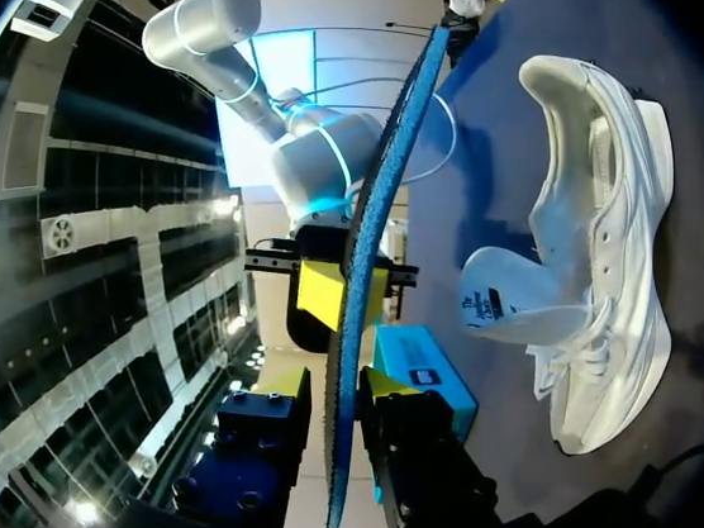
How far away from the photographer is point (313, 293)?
126 millimetres

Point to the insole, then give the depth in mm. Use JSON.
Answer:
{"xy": [395, 171], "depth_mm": 72}

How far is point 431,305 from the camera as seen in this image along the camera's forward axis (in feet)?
2.218

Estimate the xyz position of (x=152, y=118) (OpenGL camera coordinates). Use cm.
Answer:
(-358.5, 269.6, -332.6)

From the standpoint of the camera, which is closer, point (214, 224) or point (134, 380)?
point (134, 380)

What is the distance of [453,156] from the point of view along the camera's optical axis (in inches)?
20.60

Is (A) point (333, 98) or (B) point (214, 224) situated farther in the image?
(B) point (214, 224)

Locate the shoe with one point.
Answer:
[591,274]

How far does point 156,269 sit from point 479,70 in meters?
5.347

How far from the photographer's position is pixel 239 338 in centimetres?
654.7

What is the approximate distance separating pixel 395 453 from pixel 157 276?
5405 millimetres

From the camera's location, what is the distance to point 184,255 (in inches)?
188.15

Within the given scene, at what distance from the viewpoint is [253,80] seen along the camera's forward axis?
400 millimetres

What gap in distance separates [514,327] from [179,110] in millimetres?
6067

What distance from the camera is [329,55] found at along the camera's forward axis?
1.680m

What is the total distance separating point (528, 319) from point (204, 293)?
20.786 feet

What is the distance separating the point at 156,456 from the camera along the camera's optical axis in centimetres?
306.8

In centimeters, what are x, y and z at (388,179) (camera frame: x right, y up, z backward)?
(1.0, 2.4, -7.2)
